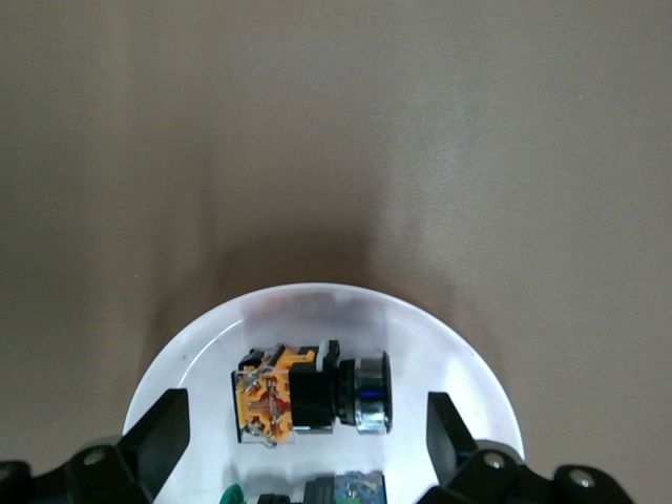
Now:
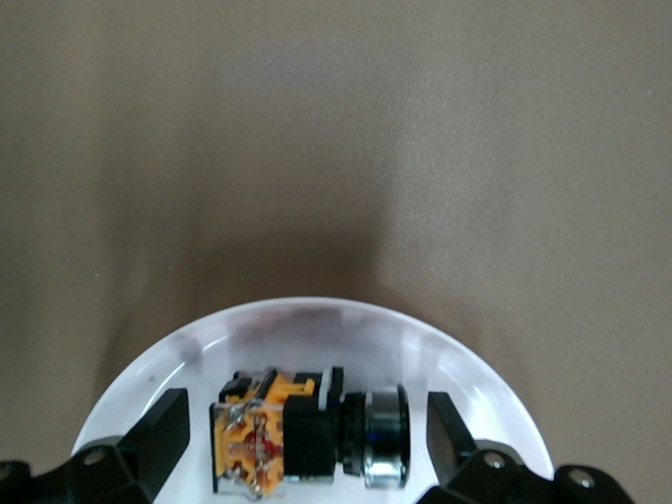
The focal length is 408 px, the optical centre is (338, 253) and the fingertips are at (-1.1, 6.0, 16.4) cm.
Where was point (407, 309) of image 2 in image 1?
[390, 289]
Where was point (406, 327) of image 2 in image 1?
[390, 305]
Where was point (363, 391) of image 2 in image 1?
[354, 357]
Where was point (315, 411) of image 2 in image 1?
[313, 373]
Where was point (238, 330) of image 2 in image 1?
[251, 313]
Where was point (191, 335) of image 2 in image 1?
[213, 320]
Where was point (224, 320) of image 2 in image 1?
[238, 306]
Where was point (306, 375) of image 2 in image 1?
[308, 348]
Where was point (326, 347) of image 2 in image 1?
[323, 323]
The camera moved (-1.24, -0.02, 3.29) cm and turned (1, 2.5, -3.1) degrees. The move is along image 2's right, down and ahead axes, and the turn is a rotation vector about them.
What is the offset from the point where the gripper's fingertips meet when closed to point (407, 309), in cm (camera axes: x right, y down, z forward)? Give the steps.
In image 1: (390, 289)
Lens distortion: small
With the camera's turn undone = (390, 289) rotated by (-1, -2.5, 3.1) degrees = (370, 298)
Disparity in x = 370 - 407 = -37 px
Pixels from centre = 370 - 338 = 32 px
Depth = (focal length * move right - pixels from centre * move ahead) / disparity = (408 * (-1.24) - 32 * 3.29) / (-37) = (-505.92 - 105.28) / (-37) = -611.2 / (-37) = 16.5 cm
Right of the camera = (x - centre x) * depth / focal length = (407 - 338) * 16.5 / 408 = 2.8 cm
Down from the camera = (y - centre y) * depth / focal length = (309 - 253) * 16.5 / 408 = 2.3 cm
From the fingertips = (right, down, depth) - fingertips = (2.8, 2.3, 16.5) - (-1.1, 6.0, 16.4) = (3.9, -3.7, 0.1) cm
Between the fingers? no
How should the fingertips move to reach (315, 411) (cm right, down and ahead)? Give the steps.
In image 1: (313, 373)
Lens distortion: small
With the camera's turn undone = (313, 373) rotated by (-1, -2.5, 3.1) degrees = (288, 379)
Disparity in y = 379 - 411 = -32 px
Pixels from centre = 379 - 253 = 126 px
Depth = (focal length * move down - pixels from centre * move ahead) / disparity = (408 * (-0.02) - 126 * 3.29) / (-32) = (-8.16 - 414.54) / (-32) = -422.7 / (-32) = 13.2 cm
Right of the camera = (x - centre x) * depth / focal length = (315 - 338) * 13.2 / 408 = -0.7 cm
Down from the camera = (y - centre y) * depth / focal length = (411 - 253) * 13.2 / 408 = 5.1 cm
From the fingertips = (right, down, depth) - fingertips = (-0.7, 5.1, 13.2) - (-1.1, 6.0, 16.4) = (0.4, -0.9, -3.2) cm
Between the fingers? maybe
